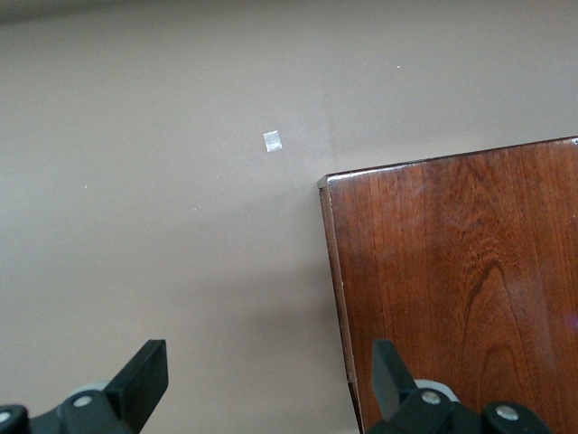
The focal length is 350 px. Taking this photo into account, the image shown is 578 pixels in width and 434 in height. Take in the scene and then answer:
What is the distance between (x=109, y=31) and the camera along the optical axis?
1.769ft

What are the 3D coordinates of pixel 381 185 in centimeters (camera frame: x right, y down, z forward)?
(8.9, -3.5, 34.6)

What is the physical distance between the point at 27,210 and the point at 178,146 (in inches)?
10.52

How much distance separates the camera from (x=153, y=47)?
540 millimetres

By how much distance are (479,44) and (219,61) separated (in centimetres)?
40.2

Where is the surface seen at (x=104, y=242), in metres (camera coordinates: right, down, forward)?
(-0.303, 0.035, 0.563)

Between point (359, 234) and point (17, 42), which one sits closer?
point (359, 234)

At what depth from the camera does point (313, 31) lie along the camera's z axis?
0.536 m

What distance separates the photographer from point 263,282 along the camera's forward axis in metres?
0.566

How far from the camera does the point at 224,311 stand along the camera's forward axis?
0.569m

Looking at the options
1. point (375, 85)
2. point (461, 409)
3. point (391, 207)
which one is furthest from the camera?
point (375, 85)

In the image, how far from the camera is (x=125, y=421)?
117mm

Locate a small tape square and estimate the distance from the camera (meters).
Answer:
(273,141), 0.549 meters

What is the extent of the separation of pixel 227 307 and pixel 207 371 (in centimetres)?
11.3

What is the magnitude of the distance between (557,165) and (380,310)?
0.228 meters

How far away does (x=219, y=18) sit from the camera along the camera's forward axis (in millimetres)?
536

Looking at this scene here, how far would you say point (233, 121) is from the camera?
0.547 metres

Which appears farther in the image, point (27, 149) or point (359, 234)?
point (27, 149)
